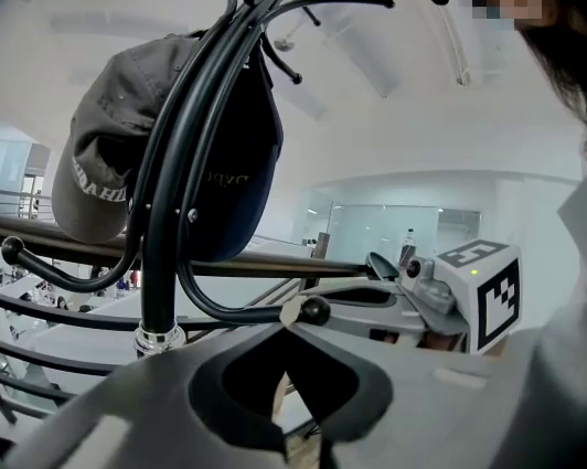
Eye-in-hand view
> Can you tell me which is farther away, point (307, 152) or the pale strap at (287, 313)?
point (307, 152)
> Say the depth of point (310, 162). In m, please.
around 3.23 metres
> Guess how far point (339, 172) is from the lens. In m, please.
around 2.67 metres
